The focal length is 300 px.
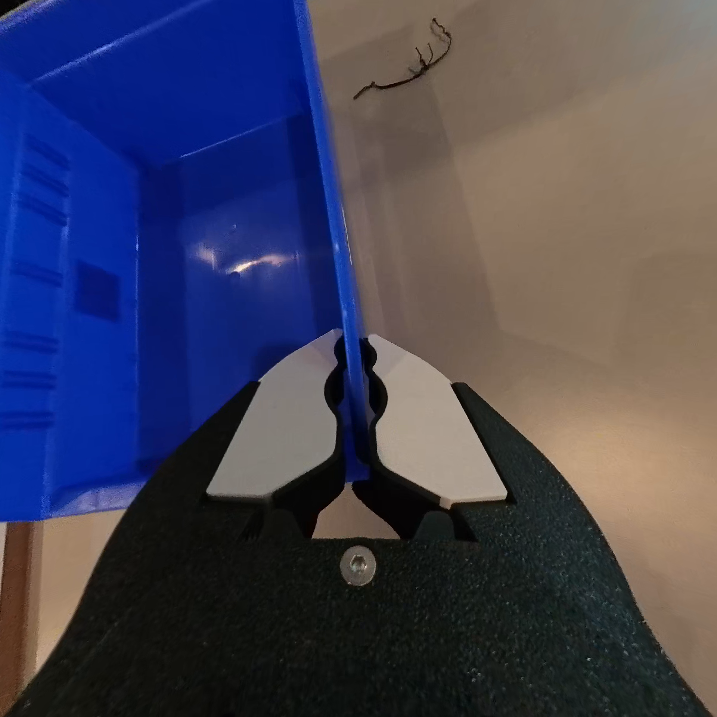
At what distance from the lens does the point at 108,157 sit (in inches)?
9.48

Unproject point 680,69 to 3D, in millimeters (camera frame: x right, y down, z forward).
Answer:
(199, -179, 186)

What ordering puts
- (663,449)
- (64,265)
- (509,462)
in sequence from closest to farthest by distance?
(509,462) → (663,449) → (64,265)

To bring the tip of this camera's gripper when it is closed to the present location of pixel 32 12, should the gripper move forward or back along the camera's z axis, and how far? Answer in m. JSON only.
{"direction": "forward", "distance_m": 0.023}

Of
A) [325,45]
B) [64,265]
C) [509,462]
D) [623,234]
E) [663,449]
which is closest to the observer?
[509,462]

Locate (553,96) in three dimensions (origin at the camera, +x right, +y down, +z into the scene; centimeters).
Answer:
(13.1, -17.6, 20.2)

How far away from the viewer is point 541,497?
0.063 m

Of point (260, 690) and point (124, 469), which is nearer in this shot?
point (260, 690)

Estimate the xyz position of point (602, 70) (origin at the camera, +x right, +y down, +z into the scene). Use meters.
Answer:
(0.160, -0.189, 0.197)

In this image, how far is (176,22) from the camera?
17.8 centimetres

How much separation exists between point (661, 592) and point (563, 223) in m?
0.201

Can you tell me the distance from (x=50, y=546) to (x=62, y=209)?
24.7 cm

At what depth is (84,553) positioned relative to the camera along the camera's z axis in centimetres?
21.9

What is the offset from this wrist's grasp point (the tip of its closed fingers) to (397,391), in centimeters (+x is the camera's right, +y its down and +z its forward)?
(1.3, 2.0, -5.2)

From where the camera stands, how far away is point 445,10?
0.234 meters

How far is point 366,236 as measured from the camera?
8.46 inches

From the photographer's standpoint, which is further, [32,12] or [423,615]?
[32,12]

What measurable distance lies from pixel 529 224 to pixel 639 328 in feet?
0.283

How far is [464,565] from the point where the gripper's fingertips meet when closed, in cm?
10.5

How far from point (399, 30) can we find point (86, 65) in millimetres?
225

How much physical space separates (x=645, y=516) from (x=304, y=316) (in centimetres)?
22.0

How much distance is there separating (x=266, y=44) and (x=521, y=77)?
174 millimetres

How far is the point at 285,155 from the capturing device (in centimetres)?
23.8

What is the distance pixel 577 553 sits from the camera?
54 mm

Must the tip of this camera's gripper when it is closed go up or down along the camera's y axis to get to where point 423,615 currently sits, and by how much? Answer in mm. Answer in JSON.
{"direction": "down", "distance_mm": 47}

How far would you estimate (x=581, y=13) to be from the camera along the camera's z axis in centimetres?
20.8
